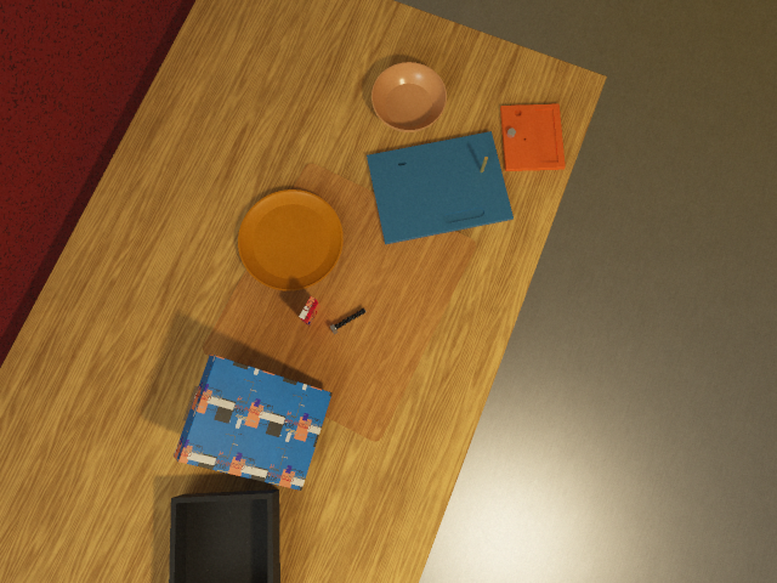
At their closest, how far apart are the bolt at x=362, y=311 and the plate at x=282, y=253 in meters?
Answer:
about 0.065 m
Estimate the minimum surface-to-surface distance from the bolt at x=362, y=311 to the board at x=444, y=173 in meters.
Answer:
about 0.107 m
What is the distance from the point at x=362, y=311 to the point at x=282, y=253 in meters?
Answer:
about 0.159 m
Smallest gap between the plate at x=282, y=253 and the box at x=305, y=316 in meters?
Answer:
about 0.026 m
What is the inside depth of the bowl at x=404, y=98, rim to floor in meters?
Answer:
about 0.029 m
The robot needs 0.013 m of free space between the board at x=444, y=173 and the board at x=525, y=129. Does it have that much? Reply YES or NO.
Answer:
NO
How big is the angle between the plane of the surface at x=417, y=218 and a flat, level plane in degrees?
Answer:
about 0 deg
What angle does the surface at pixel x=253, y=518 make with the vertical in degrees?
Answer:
about 90 deg
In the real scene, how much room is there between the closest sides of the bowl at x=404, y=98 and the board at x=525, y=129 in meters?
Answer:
about 0.094 m
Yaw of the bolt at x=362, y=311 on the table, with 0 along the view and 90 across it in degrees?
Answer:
about 61 deg
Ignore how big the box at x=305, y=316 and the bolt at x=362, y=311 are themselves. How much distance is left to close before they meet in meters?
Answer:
about 0.026 m
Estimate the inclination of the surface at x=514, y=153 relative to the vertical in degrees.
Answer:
about 90 deg
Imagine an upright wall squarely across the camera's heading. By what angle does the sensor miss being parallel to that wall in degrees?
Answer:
about 78 deg
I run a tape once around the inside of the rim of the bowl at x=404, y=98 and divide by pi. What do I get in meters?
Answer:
about 0.118 m
